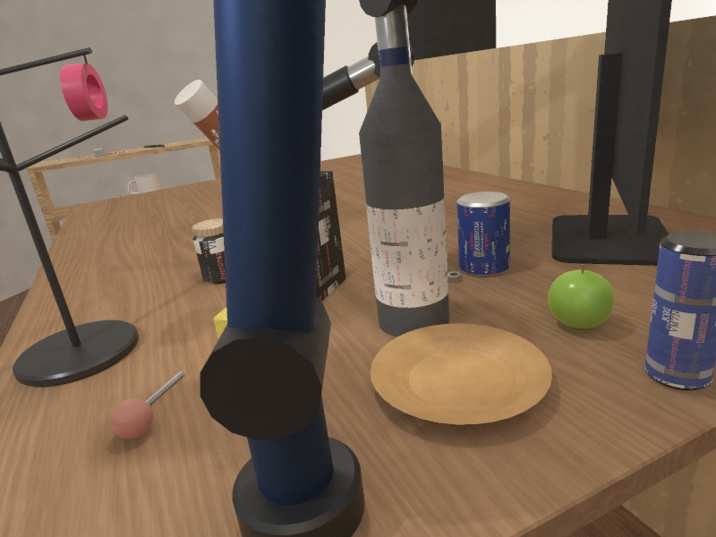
what depth is the spot at pixel 575,241 at
[A] 134 millimetres
[B] 430 millimetres
[C] 771 millimetres
[D] 240 millimetres
=> C
Compare the depth of the spot at pixel 334,349 and the jar at 210,250. Which is farther?
[A] the spot at pixel 334,349
[B] the jar at 210,250
=> B
How far apart are the jar at 210,250 and the monitor at 622,142 in real space, point to point?
[A] 2521 millimetres
[B] 299 millimetres
[C] 1239 millimetres
[D] 609 millimetres
=> D
Tell me the distance between the spot at pixel 575,241 and the can at 684,312.
[A] 542 millimetres
[B] 192 millimetres
[C] 271 millimetres
[D] 384 millimetres
=> D
What's the camera's distance to the can at 684,312?
[A] 121 millimetres
[B] 221 millimetres
[C] 736 millimetres
[D] 404 millimetres
=> D
